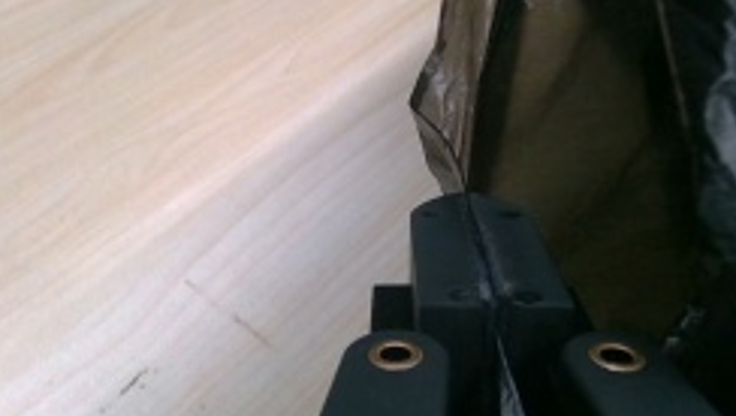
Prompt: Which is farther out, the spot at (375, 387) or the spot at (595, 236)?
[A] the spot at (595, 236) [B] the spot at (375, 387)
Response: [A] the spot at (595, 236)

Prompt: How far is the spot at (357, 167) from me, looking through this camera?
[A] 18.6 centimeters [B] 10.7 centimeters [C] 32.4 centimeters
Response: [C] 32.4 centimeters

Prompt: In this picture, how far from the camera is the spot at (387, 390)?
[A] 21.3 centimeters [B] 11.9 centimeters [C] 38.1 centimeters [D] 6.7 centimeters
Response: [D] 6.7 centimeters

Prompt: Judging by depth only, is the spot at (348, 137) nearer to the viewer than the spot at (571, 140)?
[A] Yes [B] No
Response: [B] No

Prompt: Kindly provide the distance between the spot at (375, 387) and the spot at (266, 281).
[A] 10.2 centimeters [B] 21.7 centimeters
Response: [B] 21.7 centimeters

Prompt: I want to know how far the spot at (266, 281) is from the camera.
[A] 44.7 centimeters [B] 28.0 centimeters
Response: [B] 28.0 centimeters

